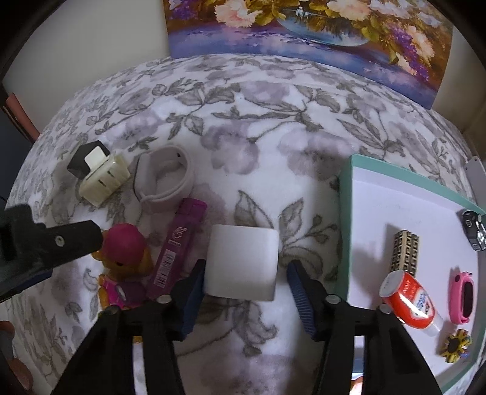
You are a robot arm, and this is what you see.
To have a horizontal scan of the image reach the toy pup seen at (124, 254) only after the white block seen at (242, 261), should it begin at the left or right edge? right
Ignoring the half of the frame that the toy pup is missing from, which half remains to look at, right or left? left
